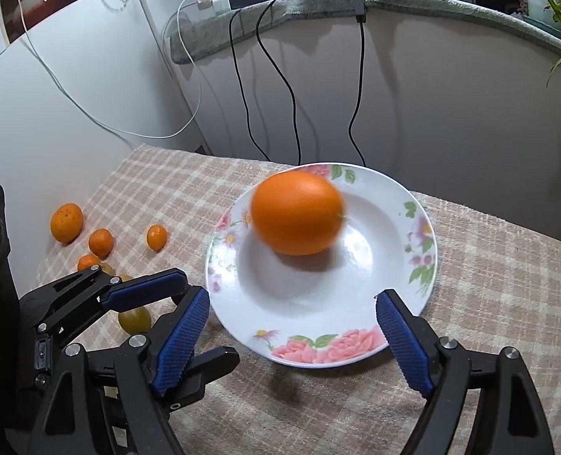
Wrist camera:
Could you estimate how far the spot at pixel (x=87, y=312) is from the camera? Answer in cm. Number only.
10.9
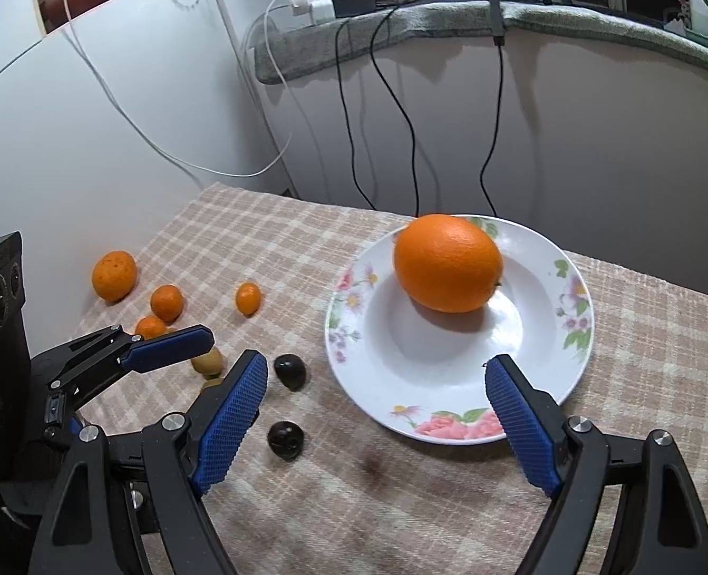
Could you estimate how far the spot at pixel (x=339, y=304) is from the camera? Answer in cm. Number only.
22.8
